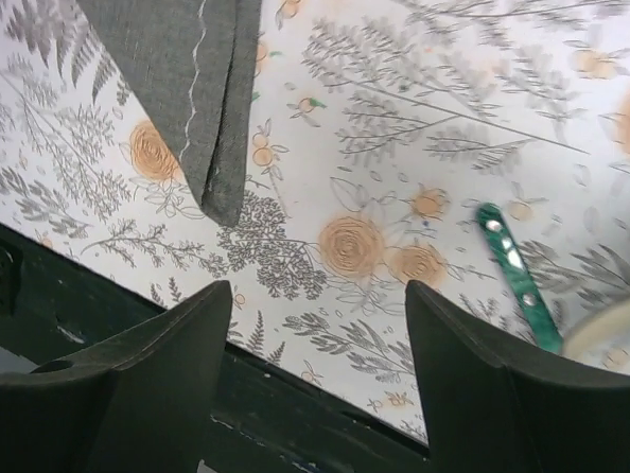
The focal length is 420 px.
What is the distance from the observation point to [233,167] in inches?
10.41

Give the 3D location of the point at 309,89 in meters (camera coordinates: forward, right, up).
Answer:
(0.238, -0.003, 0.084)

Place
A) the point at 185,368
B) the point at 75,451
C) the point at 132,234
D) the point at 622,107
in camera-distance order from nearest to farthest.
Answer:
1. the point at 75,451
2. the point at 185,368
3. the point at 622,107
4. the point at 132,234

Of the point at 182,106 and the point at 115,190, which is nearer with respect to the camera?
the point at 182,106

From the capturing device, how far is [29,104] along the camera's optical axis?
0.994ft

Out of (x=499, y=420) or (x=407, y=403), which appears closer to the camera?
(x=499, y=420)

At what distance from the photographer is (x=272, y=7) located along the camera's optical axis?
0.231 metres

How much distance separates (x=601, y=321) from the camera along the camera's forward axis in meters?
0.198

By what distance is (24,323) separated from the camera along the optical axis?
37.8cm

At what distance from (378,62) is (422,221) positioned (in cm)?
9.1

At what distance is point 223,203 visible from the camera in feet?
0.896

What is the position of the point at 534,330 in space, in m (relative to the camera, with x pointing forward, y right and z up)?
(0.231, 0.123, -0.053)

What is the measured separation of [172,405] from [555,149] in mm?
208

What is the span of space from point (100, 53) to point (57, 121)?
6.3 cm

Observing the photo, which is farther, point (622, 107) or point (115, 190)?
point (115, 190)

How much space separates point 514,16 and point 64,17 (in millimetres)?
275

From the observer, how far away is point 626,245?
0.210 m

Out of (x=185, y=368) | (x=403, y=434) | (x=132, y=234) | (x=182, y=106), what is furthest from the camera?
(x=132, y=234)

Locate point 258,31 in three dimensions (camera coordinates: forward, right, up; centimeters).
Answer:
(23.7, -3.2, 11.7)

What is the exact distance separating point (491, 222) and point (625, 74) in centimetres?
9.0

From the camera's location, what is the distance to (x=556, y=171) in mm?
211

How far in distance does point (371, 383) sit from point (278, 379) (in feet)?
0.229

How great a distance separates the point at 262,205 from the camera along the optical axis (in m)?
0.268
